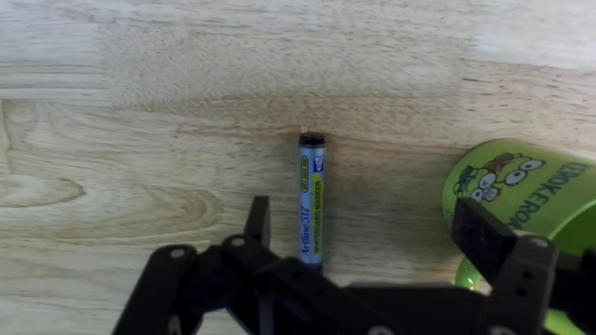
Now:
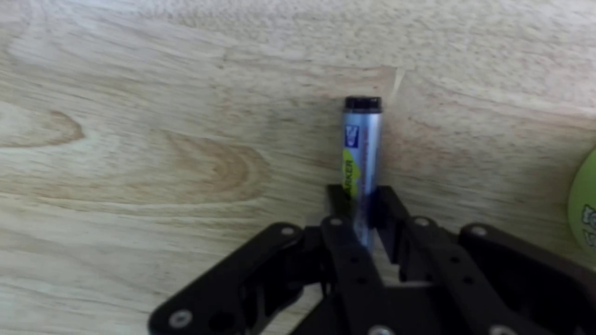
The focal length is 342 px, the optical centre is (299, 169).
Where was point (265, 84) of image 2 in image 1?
[209, 145]
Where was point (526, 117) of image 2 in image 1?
[400, 150]
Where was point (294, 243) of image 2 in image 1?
on the gripper
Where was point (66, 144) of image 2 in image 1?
[73, 200]
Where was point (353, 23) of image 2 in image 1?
[265, 98]
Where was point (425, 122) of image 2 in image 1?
[328, 160]
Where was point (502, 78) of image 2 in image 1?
[377, 125]
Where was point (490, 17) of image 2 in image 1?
[361, 85]
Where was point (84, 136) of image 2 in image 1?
[86, 193]
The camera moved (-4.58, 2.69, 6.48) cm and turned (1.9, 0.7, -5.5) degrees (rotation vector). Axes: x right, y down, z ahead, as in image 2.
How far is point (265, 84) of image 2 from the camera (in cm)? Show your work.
Same point in image 1: (209, 145)
Lens distortion: small
Corrected for the turn = (209, 145) rotated by (-1.9, -0.7, 5.5) degrees = (207, 148)
Shift in y = 148 - 84 = 64 px
Pixels from centre = 148 - 169 = -21 px
Depth = (focal length * move down - pixels from centre * move ahead) / shift = (342 * 2.69 - (-21) * 6.48) / 64 = (919.98 - (-136.08)) / 64 = 1056.06 / 64 = 16.5 cm
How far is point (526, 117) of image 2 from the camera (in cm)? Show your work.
Same point in image 1: (400, 150)
Lens distortion: small
Corrected for the turn = (400, 150) rotated by (-1.9, -0.7, 5.5) degrees = (396, 171)
Shift in x = 396 - 526 = -130 px
Pixels from centre = 396 - 299 = 97 px
Depth = (focal length * move right - pixels from centre * move ahead) / shift = (342 * (-4.58) - 97 * 6.48) / (-130) = (-1566.36 - 628.56) / (-130) = -2194.92 / (-130) = 16.9 cm
